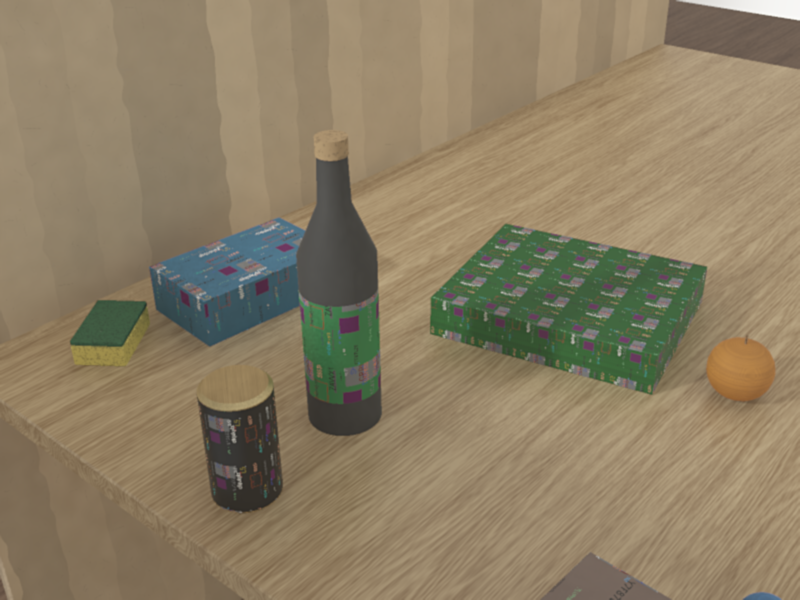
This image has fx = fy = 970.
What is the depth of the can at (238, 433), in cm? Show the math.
Physical span ~ 13.3 cm
Edge pixels: (232, 365), (247, 512)
Span in the image = sqrt((247 - 232)**2 + (512 - 365)**2) = 148 px
Distance from the camera = focal length * physical span / span in the image = 970 * 13.3 / 148 = 87.2 cm
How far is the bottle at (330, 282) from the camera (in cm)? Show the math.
Physical span ~ 7.3 cm
Edge pixels: (298, 284), (377, 281)
Span in the image = sqrt((377 - 298)**2 + (284 - 281)**2) = 79 px
Distance from the camera = focal length * physical span / span in the image = 970 * 7.3 / 79 = 89.6 cm
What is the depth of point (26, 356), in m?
1.097
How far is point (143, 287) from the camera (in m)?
1.232
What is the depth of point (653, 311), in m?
1.067
